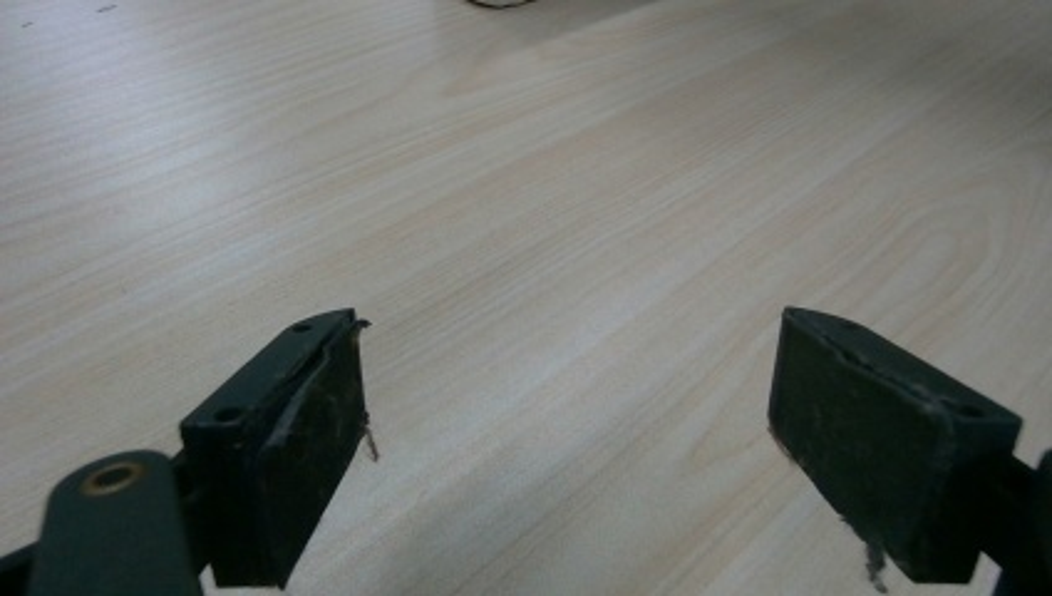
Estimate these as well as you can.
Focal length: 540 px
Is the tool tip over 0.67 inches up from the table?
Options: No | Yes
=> Yes
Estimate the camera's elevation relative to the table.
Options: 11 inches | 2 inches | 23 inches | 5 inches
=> 5 inches
